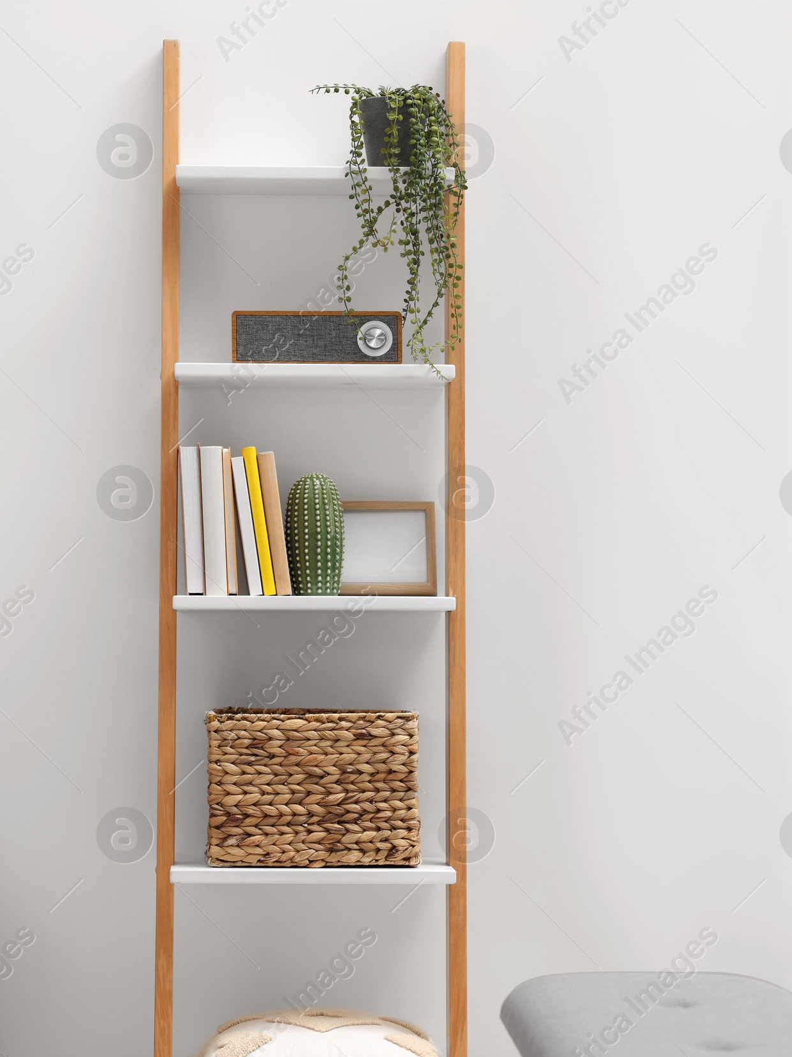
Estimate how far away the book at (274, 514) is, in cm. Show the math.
Edges: (264, 452), (285, 594)
True size ≈ 24.2 cm
Size in the image = √((285 − 264)² + (594 − 452)²) = 144 px
Focal length ≈ 1130 px
Depth = focal length × true size / size in the image = 1130 × 24.2 / 144 = 189.9 cm
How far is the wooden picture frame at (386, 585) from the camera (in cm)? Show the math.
Edges: (341, 582), (436, 582)
True size ≈ 17.0 cm
Size in the image = 436 − 341 = 95 px
Depth = focal length × true size / size in the image = 1130 × 17.0 / 95 = 202.2 cm
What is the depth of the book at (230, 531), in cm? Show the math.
Edges: (226, 447), (233, 595)
True size ≈ 24.8 cm
Size in the image = √((233 − 226)² + (595 − 447)²) = 148 px
Depth = focal length × true size / size in the image = 1130 × 24.8 / 148 = 189.4 cm
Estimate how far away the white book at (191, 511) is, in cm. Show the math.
Edges: (188, 445), (196, 594)
True size ≈ 25.0 cm
Size in the image = √((196 − 188)² + (594 − 445)²) = 149 px
Depth = focal length × true size / size in the image = 1130 × 25.0 / 149 = 189.6 cm
